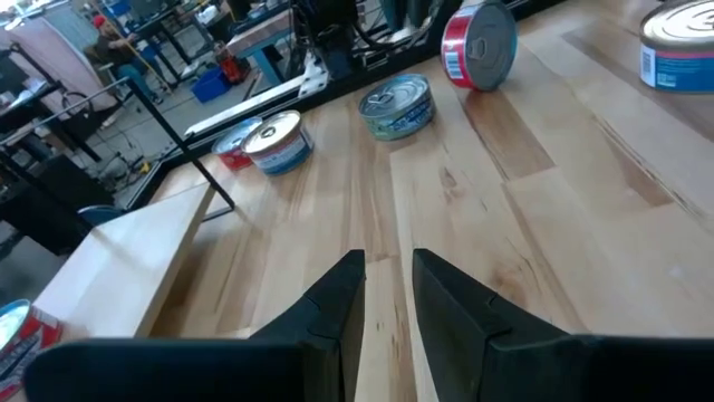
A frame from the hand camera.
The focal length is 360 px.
How much should the end effector move right or left, up or down, and forward or back to get to the silver-lidded can at x=397, y=107? Use cm. A rough figure will do.
3cm right, 2cm up, 31cm forward

Find the gripper displacement, left-right and up-down in the camera view, that aligns it with the red-labelled tin at x=480, y=39. Use cm. A rough figure will do.
11cm right, 9cm up

Move the end effector until it points at the silver-lidded tin at x=675, y=28 — how far in each direction, sideways and vertical? Use cm. A rough figure will do.
23cm right, 9cm up

